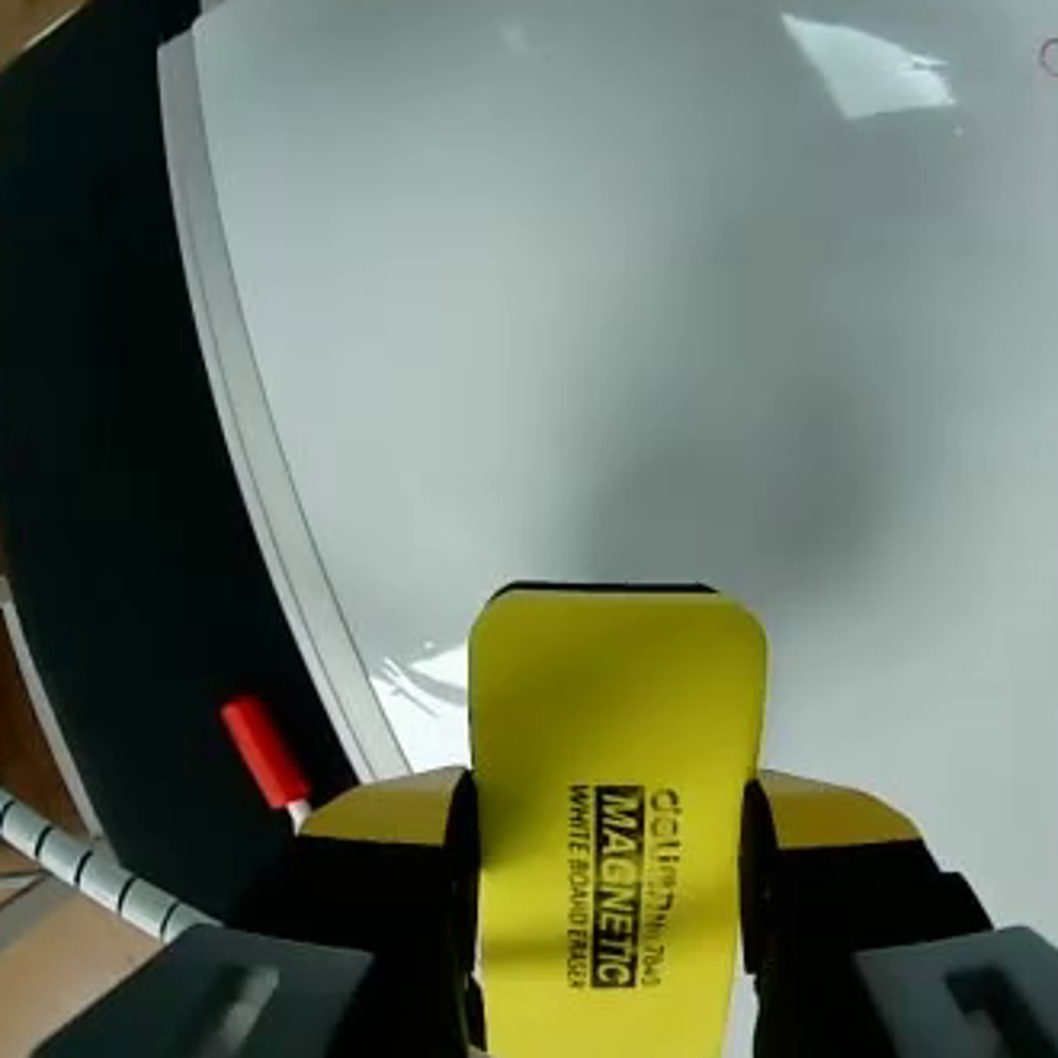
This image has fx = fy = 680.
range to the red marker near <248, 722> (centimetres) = 18.6
